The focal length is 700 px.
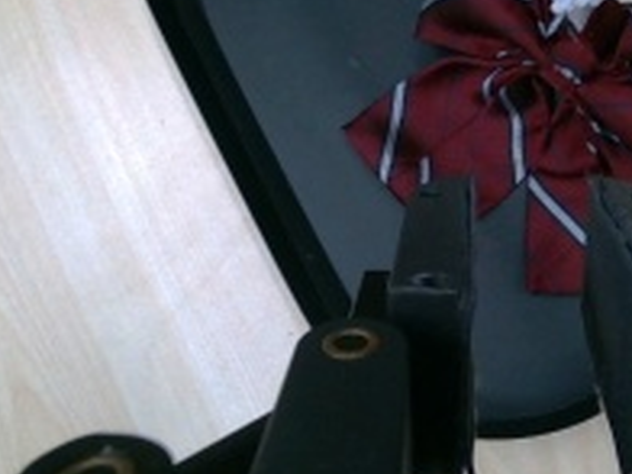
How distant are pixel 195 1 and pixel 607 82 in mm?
183

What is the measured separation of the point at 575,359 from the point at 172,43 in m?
0.212

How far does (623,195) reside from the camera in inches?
3.54

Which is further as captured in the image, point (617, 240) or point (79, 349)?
point (79, 349)

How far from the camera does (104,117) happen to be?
0.321m

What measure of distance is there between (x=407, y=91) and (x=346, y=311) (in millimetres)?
91

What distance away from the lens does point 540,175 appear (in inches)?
10.32

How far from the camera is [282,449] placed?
59mm

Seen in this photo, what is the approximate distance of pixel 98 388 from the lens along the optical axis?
31.2 centimetres

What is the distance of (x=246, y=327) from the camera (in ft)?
0.975

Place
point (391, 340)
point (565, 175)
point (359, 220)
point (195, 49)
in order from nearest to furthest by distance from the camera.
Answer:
1. point (391, 340)
2. point (565, 175)
3. point (359, 220)
4. point (195, 49)

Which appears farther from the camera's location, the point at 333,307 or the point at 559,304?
the point at 333,307

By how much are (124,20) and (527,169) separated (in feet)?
0.616

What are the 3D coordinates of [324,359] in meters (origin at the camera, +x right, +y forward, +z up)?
(0.001, 0.070, -0.012)

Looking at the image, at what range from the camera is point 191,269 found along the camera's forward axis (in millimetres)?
305

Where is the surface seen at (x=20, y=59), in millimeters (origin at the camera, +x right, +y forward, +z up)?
(-127, 334, 79)

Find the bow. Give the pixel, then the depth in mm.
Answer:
(553, 124), 248 mm

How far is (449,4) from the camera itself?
9.88 inches
